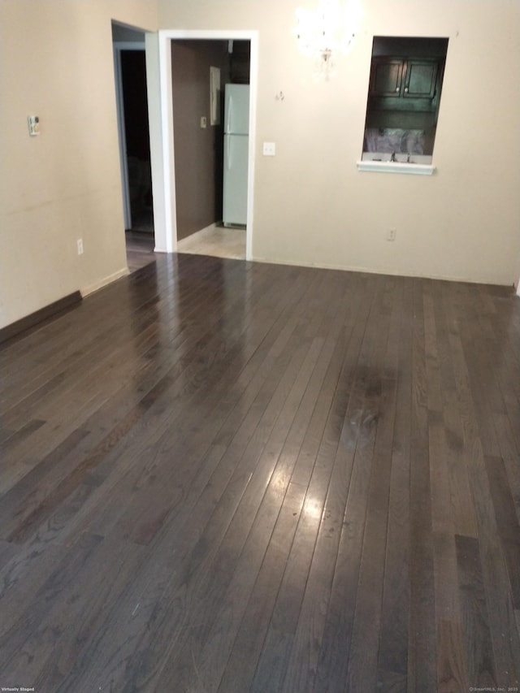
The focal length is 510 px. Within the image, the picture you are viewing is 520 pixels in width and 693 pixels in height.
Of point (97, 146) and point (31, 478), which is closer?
point (31, 478)

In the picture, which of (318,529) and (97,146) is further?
(97,146)

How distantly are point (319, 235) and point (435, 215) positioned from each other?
110 centimetres

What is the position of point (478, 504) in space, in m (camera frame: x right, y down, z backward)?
(0.86, 0.63, -2.02)

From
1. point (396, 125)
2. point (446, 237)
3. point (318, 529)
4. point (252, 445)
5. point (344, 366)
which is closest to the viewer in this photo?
point (318, 529)

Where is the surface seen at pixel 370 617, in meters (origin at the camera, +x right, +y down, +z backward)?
(0.33, 0.82, -1.54)

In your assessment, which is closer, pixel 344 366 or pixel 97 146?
pixel 344 366

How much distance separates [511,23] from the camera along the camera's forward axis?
4090mm

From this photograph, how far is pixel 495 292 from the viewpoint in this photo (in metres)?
4.63

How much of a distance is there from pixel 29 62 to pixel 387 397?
10.00 ft

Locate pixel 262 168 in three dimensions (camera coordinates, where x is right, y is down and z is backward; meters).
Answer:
(0.02, -1.75, -5.02)

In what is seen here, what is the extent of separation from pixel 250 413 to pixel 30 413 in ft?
3.59

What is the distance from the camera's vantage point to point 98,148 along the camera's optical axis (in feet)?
13.5

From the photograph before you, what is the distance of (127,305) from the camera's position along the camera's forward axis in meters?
4.01

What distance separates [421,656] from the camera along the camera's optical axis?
1.44 metres

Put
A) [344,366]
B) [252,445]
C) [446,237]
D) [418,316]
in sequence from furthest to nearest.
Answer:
[446,237] > [418,316] > [344,366] > [252,445]

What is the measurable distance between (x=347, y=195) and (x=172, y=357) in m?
2.70

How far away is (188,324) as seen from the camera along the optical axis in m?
3.67

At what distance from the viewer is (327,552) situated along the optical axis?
69.9 inches

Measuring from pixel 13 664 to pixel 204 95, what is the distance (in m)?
5.85

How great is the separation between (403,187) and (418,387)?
257cm

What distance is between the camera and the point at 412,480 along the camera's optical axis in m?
2.14

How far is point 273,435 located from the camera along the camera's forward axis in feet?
7.95
